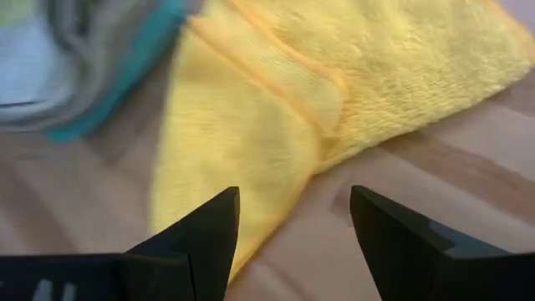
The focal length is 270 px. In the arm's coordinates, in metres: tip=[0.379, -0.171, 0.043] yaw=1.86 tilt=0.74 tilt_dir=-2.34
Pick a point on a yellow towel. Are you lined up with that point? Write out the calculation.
Yellow towel: at (311, 78)
Where the gripper would land if it went straight down: (325, 205)
Error right in the picture: about 0.000 m
Error up in the picture: about 0.070 m
Picture right, in the arm's axes = (cos(yaw), sin(yaw)) = (cos(1.86), sin(1.86)) = (-0.285, 0.958)
Picture up, in the arm's axes = (-sin(yaw), cos(yaw)) = (-0.958, -0.285)
Move = error right * picture right + error up * picture up = 0.000 * (-0.285, 0.958) + 0.070 * (-0.958, -0.285) = (-0.067, -0.020) m
Goal = tip + move = (0.379, -0.171) + (-0.067, -0.020) = (0.312, -0.191) m
Distance to move = sqrt((-0.067)^2 + (-0.020)^2) = 0.070 m
Lined up (within 0.02 m)? 0.070 >= 0.02, so no
